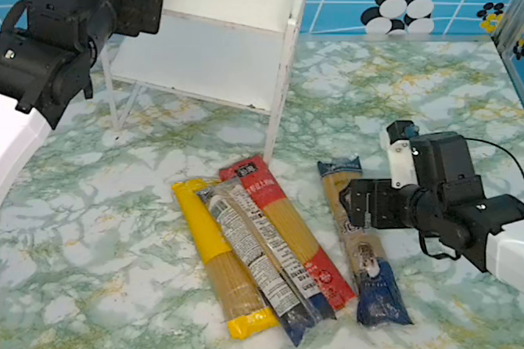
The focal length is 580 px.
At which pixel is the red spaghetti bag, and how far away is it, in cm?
(250, 174), 97.8 cm
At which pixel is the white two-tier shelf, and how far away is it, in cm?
(224, 29), 78.8 cm
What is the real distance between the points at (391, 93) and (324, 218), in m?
0.317
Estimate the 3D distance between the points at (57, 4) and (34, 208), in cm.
57.0
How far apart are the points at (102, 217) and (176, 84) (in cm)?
26.0
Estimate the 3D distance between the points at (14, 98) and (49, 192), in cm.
56.3
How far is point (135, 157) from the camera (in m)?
1.043
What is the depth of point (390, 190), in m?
0.784
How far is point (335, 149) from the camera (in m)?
1.052
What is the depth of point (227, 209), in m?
0.912
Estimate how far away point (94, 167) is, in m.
1.031
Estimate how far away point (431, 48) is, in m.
1.210
